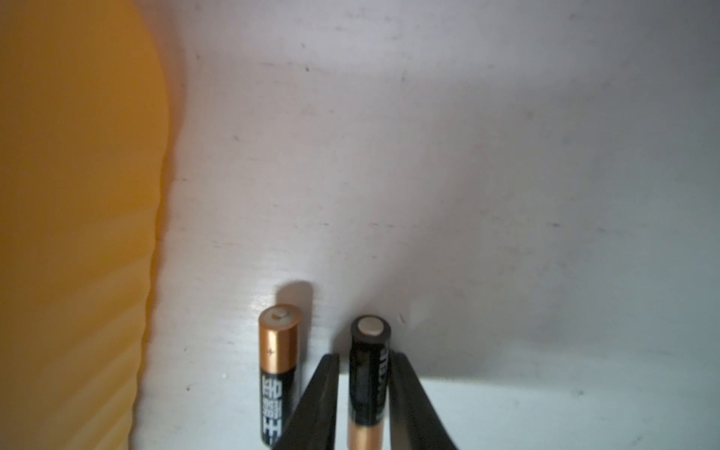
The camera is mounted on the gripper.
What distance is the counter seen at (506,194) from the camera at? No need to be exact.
8 centimeters or so.

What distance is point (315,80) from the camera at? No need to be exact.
7 centimeters or so.

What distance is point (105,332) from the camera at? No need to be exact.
7 centimeters or so.

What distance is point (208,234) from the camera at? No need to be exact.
9 centimeters or so.

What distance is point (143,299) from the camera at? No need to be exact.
9 centimeters or so.

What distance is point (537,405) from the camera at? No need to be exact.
9 centimeters or so.

